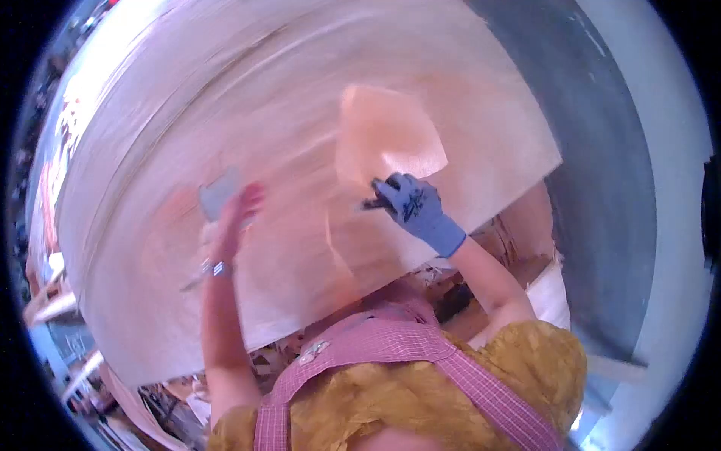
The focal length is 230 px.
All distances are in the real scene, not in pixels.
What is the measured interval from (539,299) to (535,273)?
0.308 m

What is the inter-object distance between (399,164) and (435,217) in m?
0.155

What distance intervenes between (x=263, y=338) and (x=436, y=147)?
67.7cm

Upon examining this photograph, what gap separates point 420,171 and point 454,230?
0.169 metres

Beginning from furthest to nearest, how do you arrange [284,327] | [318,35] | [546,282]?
[546,282], [284,327], [318,35]

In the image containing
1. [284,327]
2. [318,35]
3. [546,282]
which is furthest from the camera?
[546,282]

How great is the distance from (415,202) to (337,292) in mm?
325

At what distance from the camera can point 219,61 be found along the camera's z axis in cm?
42.0

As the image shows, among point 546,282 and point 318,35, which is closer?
point 318,35

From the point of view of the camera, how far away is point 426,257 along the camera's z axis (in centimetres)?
57.6

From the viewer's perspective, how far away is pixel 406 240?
562 millimetres

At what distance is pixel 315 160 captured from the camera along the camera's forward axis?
51.0 cm

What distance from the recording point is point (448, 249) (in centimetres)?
37.8

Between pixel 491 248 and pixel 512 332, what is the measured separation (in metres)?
1.390

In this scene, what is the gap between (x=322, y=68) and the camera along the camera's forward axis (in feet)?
1.542

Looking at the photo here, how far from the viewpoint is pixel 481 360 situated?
8.45 inches

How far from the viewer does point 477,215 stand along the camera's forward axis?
23.08 inches

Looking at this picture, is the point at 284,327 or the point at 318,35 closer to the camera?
the point at 318,35

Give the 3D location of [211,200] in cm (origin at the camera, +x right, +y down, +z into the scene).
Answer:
(-38.5, -6.1, 51.1)

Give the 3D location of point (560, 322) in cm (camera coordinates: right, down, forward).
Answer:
(117.4, 59.1, 89.9)

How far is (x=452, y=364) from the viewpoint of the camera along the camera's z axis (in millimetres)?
211

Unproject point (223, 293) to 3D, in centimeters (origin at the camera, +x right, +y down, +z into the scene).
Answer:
(-23.4, 11.8, 33.5)
